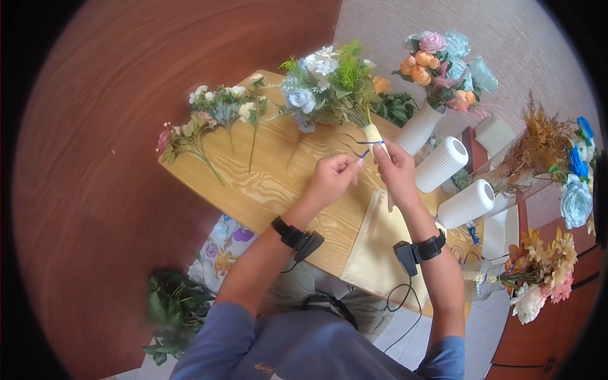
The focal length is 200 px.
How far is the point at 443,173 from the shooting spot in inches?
18.26

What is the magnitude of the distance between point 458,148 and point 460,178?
0.543 feet

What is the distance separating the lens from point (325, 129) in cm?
62.4

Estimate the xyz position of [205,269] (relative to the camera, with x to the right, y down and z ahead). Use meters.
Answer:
(-0.643, 0.429, 1.004)

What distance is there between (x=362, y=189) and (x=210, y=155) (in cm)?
46.1

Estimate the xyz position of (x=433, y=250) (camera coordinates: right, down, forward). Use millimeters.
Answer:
(214, 91, 286)

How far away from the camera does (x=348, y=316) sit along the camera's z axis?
520 millimetres

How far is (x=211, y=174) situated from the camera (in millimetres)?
506

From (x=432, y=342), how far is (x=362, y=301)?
376mm

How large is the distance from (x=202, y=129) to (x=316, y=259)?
0.519m

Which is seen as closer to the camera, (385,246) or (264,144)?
(385,246)

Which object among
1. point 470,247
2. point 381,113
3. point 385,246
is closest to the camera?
point 385,246

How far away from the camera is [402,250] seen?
318 mm

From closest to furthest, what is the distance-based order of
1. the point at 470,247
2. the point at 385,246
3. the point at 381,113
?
the point at 385,246 → the point at 470,247 → the point at 381,113

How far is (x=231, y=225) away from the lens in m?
1.143

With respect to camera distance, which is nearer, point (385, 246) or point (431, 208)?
point (385, 246)

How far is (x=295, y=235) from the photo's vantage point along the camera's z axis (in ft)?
1.149

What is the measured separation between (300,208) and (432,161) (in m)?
0.415

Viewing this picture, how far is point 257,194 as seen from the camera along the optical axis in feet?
1.627

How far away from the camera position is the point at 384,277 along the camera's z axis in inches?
17.37

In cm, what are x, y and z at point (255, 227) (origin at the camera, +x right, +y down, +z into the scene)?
(-13.7, 7.0, 46.1)

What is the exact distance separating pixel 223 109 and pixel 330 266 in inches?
22.47
